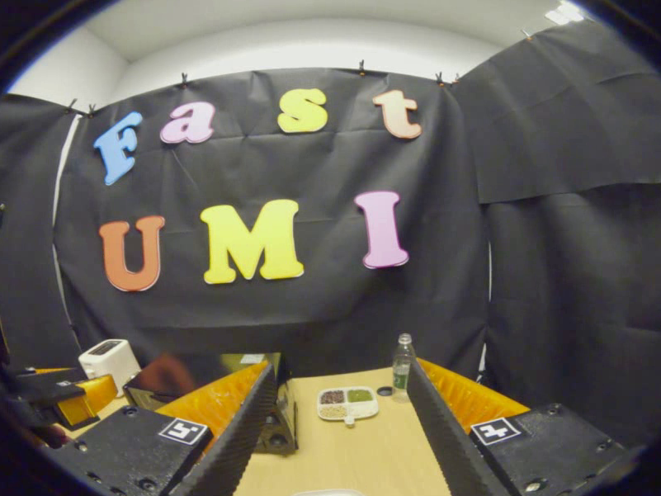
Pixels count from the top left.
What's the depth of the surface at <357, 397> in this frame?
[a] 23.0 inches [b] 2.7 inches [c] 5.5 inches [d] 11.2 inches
a
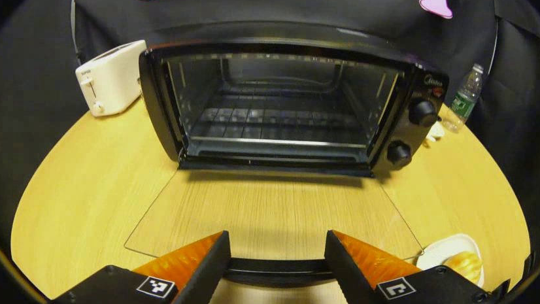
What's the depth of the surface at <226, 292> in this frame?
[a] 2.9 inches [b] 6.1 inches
b
